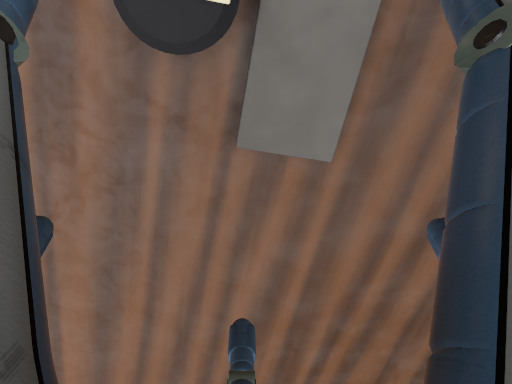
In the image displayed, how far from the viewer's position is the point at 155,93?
0.346m

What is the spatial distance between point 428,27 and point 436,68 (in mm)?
36

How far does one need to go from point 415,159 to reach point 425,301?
200 millimetres

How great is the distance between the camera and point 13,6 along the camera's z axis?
7.4 centimetres

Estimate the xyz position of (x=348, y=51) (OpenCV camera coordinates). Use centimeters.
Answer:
(7.3, -11.1, 31.3)

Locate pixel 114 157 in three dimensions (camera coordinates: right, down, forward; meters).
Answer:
(-0.135, -0.033, 0.376)

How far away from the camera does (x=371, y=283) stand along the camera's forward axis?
0.466 metres

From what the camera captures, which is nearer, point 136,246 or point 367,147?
point 367,147

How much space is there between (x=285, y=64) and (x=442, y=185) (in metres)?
0.209

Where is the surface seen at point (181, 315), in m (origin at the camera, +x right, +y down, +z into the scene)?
(-0.092, 0.152, 0.486)

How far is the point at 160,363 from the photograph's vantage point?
0.531 m

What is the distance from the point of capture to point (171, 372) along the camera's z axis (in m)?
0.541

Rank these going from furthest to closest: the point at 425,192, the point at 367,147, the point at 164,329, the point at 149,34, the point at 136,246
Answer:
1. the point at 164,329
2. the point at 136,246
3. the point at 425,192
4. the point at 367,147
5. the point at 149,34

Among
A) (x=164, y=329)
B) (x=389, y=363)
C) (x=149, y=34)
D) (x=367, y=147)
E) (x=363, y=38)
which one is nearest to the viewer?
(x=149, y=34)

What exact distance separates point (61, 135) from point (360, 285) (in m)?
0.360

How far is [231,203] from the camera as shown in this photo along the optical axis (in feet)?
1.330

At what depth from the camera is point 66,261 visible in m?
0.439

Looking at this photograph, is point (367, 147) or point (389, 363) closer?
point (367, 147)

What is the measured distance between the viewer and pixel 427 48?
0.332 metres

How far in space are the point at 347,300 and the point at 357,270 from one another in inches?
1.89

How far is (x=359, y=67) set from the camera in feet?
1.047

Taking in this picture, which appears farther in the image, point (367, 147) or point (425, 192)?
point (425, 192)

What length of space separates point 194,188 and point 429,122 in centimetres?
23.3
